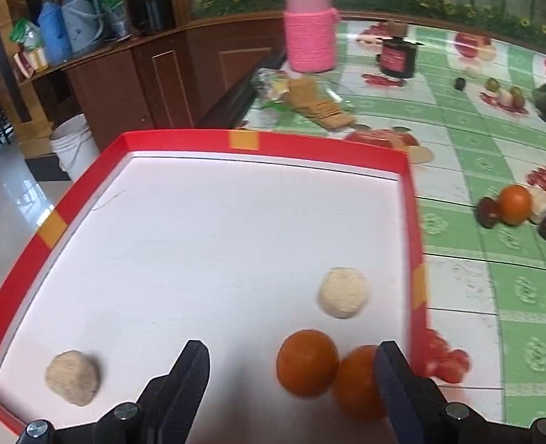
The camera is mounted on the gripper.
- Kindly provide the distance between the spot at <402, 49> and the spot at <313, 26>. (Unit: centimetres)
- 13.6cm
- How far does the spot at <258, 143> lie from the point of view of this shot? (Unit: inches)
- 10.6in
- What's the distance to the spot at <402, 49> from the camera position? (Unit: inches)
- 16.4in
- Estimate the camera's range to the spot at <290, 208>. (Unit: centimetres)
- 23.6cm
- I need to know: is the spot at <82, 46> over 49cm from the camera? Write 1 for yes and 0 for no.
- 1
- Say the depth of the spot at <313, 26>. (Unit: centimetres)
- 41.4cm
